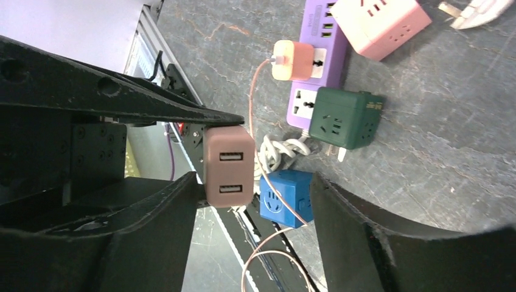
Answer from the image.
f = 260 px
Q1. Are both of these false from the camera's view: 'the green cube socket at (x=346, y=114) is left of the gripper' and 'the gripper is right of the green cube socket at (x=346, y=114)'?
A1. yes

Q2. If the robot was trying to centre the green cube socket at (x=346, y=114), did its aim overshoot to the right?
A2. no

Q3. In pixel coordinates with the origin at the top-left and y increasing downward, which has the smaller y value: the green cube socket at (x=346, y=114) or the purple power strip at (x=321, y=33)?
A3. the purple power strip

